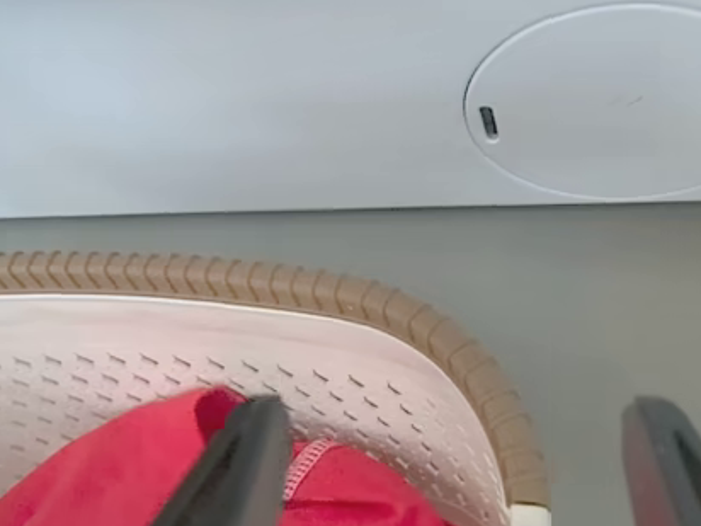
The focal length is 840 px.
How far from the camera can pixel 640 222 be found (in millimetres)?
355

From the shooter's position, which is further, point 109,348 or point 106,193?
point 106,193

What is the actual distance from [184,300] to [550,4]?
129 mm

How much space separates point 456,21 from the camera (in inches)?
9.10

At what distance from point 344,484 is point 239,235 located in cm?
17.8

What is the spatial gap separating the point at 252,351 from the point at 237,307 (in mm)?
19

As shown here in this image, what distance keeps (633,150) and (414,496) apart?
139 mm

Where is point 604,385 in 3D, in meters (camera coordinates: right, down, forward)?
(0.104, 0.050, 0.330)

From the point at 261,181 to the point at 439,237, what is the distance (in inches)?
3.45

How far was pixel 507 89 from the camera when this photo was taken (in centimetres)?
25.8

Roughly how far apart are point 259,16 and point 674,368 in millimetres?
209

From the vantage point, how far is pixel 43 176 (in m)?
0.370

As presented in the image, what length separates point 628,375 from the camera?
328 millimetres

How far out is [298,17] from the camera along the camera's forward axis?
0.240 m

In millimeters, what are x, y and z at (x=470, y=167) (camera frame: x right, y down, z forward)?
(45, -35, 311)

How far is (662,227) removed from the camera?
351 mm

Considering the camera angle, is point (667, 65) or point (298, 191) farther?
point (298, 191)

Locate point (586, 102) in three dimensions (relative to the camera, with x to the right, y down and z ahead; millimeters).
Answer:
(75, -50, 259)

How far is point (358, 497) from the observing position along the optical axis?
0.848 ft

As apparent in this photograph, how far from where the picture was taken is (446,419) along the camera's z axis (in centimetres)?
23.0
